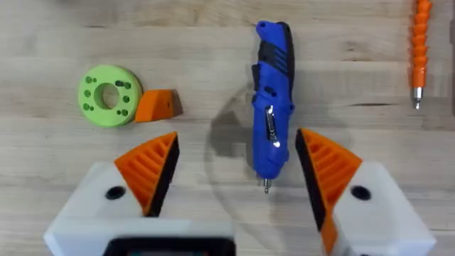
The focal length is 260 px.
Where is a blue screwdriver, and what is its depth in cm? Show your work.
Position in the image: (274, 70)
Endpoints: (273, 22), (273, 178)
Apparent size = 178 − 22 = 156 px
Actual size ≈ 19.8 cm
Distance = focal length × actual size / apparent size = 260 × 19.8 / 156 = 33.0 cm
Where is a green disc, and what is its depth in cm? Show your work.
Position in the image: (106, 75)
Endpoints: (97, 125), (118, 67)
Apparent size = √((118 − 97)² + (125 − 67)²) = 62 px
Actual size ≈ 8.7 cm
Distance = focal length × actual size / apparent size = 260 × 8.7 / 62 = 36.5 cm
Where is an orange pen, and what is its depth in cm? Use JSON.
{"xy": [417, 61], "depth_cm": 33.5}
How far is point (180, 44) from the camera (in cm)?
37.0
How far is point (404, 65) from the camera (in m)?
0.35
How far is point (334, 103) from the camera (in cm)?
35.9
